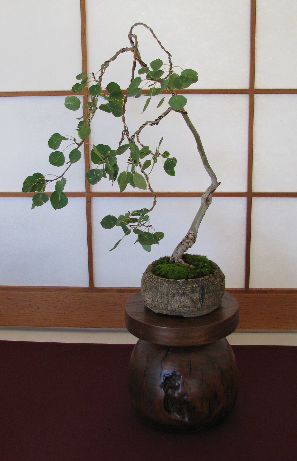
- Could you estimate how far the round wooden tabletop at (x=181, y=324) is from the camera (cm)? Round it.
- 93 centimetres.
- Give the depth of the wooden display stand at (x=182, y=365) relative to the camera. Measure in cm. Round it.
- 93 centimetres.
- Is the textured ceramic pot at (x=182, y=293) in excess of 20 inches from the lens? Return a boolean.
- True
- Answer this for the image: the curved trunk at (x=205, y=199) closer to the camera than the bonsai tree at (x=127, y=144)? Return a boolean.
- False
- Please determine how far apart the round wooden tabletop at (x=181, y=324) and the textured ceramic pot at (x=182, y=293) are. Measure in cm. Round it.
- 5 centimetres.
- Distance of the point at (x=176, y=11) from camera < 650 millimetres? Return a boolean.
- False
